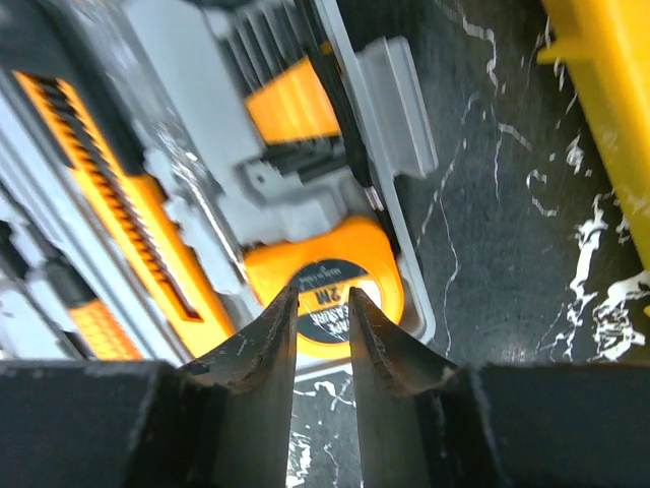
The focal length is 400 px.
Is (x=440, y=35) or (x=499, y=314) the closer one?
(x=440, y=35)

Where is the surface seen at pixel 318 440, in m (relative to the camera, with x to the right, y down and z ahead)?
(-0.006, 0.116, 0.239)

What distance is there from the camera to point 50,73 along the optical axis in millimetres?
133

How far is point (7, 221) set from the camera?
167mm

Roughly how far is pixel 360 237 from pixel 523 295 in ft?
0.303

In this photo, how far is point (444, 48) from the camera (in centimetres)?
14.8

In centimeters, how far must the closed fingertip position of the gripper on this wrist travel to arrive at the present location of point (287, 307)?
3.0

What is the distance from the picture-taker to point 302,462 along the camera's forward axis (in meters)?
0.248

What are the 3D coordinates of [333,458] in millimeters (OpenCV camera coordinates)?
(3, 130, 245)

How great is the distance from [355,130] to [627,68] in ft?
0.253

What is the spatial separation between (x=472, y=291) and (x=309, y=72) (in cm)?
12.4

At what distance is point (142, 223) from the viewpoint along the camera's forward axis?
16.2cm

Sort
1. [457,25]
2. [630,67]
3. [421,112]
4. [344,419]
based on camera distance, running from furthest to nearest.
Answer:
[344,419]
[457,25]
[421,112]
[630,67]

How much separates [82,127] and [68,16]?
3.6cm

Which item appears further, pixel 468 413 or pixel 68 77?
pixel 68 77

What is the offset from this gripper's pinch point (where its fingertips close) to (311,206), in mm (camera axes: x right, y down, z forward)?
(-5, -35, 6)

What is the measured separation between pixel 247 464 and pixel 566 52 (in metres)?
0.140

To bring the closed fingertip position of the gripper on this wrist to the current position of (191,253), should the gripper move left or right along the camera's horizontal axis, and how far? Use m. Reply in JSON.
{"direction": "left", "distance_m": 0.056}

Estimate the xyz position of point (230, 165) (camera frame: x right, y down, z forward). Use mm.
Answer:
(-38, -32, 152)

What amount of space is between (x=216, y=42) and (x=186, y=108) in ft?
0.083

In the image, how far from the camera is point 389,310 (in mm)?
166

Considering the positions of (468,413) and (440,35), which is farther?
(440,35)

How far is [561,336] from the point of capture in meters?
0.200

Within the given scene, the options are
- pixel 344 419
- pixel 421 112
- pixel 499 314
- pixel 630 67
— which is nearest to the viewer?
pixel 630 67

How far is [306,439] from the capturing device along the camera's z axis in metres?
0.239

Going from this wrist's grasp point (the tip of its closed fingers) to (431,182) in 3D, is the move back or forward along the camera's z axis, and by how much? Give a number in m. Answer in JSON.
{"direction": "forward", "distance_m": 0.020}

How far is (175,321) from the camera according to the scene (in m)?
0.177
